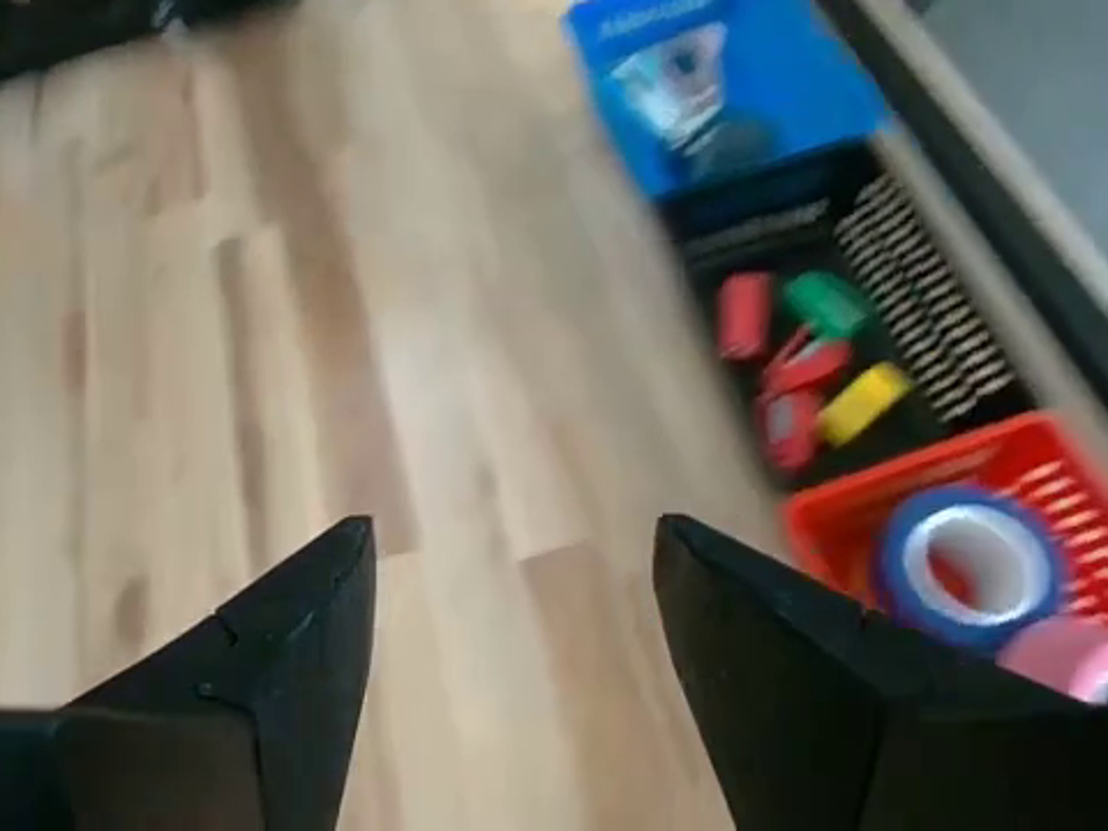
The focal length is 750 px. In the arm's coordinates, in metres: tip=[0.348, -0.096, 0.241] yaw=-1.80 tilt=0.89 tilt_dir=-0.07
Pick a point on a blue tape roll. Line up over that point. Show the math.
Blue tape roll: at (966, 522)
Going straight down, the gripper lands at: (583, 734)
Gap right in the picture ≈ 0.153 m
Gap up in the picture ≈ 0.066 m
Picture right, in the arm's axes = (cos(yaw), sin(yaw)) = (cos(-1.80), sin(-1.80)) = (-0.227, -0.974)
Picture up, in the arm's axes = (-sin(yaw), cos(yaw)) = (0.974, -0.227)
Move = gap right × picture right + gap up × picture up = 0.153 × (-0.227, -0.974) + 0.066 × (0.974, -0.227) = (0.030, -0.164) m
Target = tip + move = (0.348, -0.096) + (0.030, -0.164) = (0.378, -0.260) m
Length of the move = √(0.030² + (-0.164)²) = 0.167 m
Lined up already (within 0.02 m)? 0.167 ≥ 0.02, so no
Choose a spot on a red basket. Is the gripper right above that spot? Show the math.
Red basket: at (1019, 458)
Going straight down, the gripper lands at: (583, 734)
Gap right in the picture ≈ 0.186 m
Gap up in the picture ≈ 0.096 m
Picture right, in the arm's axes = (cos(yaw), sin(yaw)) = (cos(-1.80), sin(-1.80)) = (-0.227, -0.974)
Picture up, in the arm's axes = (-sin(yaw), cos(yaw)) = (0.974, -0.227)
Move = gap right × picture right + gap up × picture up = 0.186 × (-0.227, -0.974) + 0.096 × (0.974, -0.227) = (0.051, -0.203) m
Target = tip + move = (0.348, -0.096) + (0.051, -0.203) = (0.399, -0.299) m
Length of the move = √(0.051² + (-0.203)²) = 0.209 m
Lined up (within 0.02 m)? 0.209 ≥ 0.02, so no
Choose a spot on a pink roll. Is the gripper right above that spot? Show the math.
Pink roll: at (1104, 665)
Going straight down, the gripper lands at: (583, 734)
Gap right in the picture ≈ 0.168 m
Gap up in the picture ≈ 0.008 m
Picture right, in the arm's axes = (cos(yaw), sin(yaw)) = (cos(-1.80), sin(-1.80)) = (-0.227, -0.974)
Picture up, in the arm's axes = (-sin(yaw), cos(yaw)) = (0.974, -0.227)
Move = gap right × picture right + gap up × picture up = 0.168 × (-0.227, -0.974) + 0.008 × (0.974, -0.227) = (-0.030, -0.165) m
Target = tip + move = (0.348, -0.096) + (-0.030, -0.165) = (0.318, -0.261) m
Length of the move = √((-0.030)² + (-0.165)²) = 0.168 m
Lined up (within 0.02 m)? 0.168 ≥ 0.02, so no
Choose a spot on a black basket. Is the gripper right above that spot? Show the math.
Black basket: at (818, 215)
Going straight down, the gripper lands at: (583, 734)
Gap right in the picture ≈ 0.145 m
Gap up in the picture ≈ 0.246 m
Picture right, in the arm's axes = (cos(yaw), sin(yaw)) = (cos(-1.80), sin(-1.80)) = (-0.227, -0.974)
Picture up, in the arm's axes = (-sin(yaw), cos(yaw)) = (0.974, -0.227)
Move = gap right × picture right + gap up × picture up = 0.145 × (-0.227, -0.974) + 0.246 × (0.974, -0.227) = (0.207, -0.197) m
Target = tip + move = (0.348, -0.096) + (0.207, -0.197) = (0.555, -0.293) m
Length of the move = √(0.207² + (-0.197)²) = 0.286 m
Lined up (within 0.02 m)? 0.286 ≥ 0.02, so no
